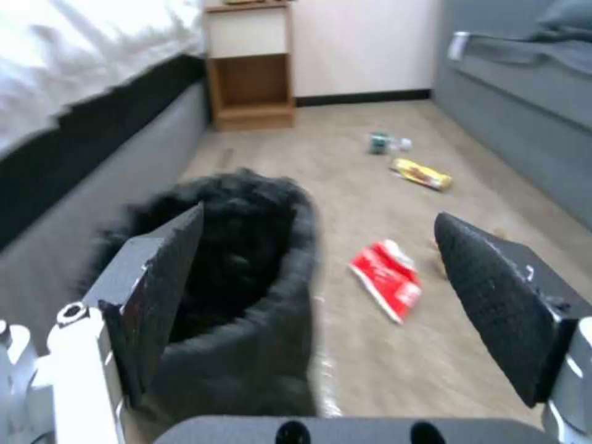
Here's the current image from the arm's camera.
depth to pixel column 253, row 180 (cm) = 43
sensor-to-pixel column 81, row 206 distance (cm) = 66
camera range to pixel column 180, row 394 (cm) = 24
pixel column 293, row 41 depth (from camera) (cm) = 169
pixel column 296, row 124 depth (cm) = 158
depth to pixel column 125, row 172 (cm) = 81
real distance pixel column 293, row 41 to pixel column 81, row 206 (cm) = 134
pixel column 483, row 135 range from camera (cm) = 124
